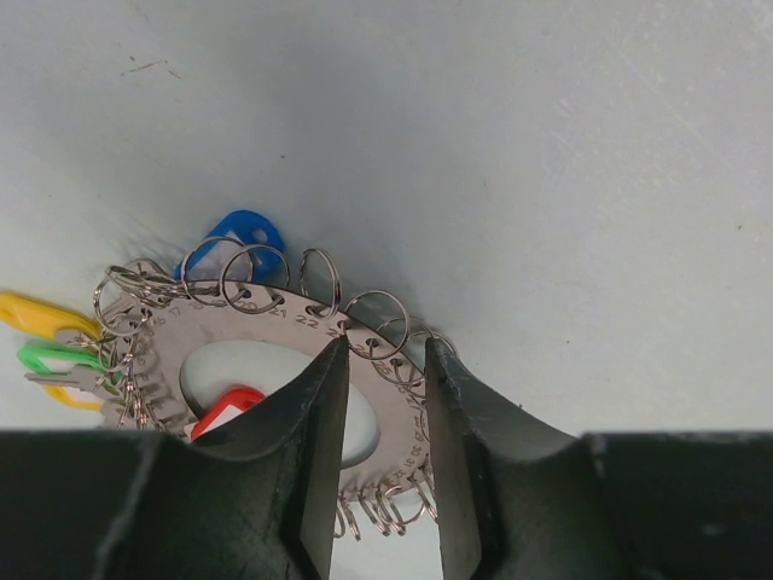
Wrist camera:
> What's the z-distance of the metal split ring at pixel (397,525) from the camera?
around 227 mm
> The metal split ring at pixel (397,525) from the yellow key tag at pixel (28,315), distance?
around 189 mm
